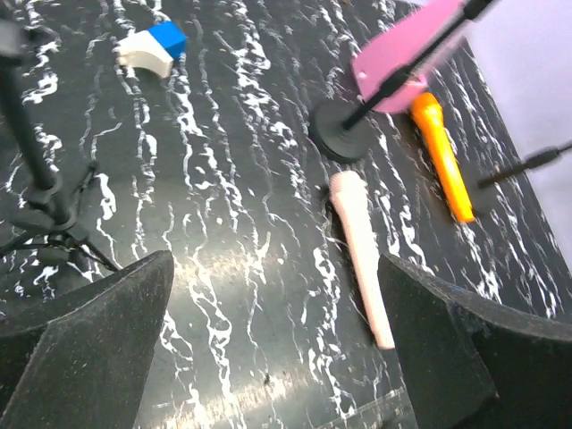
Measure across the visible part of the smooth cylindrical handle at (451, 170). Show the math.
Real span ≈ 23.2 cm
Edges: (420, 96), (472, 220)
Span in the image = sqrt((472 - 420)^2 + (220 - 96)^2) = 134 px
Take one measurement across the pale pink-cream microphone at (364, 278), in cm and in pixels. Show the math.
Real span ≈ 23.0 cm
Edges: (343, 171), (377, 344)
Span in the image = sqrt((377 - 343)^2 + (344 - 171)^2) = 176 px
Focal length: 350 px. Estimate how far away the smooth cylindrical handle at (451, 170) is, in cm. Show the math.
Depth = focal length * real span / span in the image = 350 * 23.2 / 134 = 60.6 cm
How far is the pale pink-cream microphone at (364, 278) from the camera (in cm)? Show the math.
Depth = focal length * real span / span in the image = 350 * 23.0 / 176 = 45.7 cm
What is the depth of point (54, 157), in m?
0.36
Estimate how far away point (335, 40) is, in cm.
61.9
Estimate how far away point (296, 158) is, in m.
0.50
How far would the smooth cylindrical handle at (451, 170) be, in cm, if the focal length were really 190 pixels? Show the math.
Depth = focal length * real span / span in the image = 190 * 23.2 / 134 = 32.9 cm
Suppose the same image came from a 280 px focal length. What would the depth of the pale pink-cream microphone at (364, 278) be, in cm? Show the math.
Depth = focal length * real span / span in the image = 280 * 23.0 / 176 = 36.6 cm
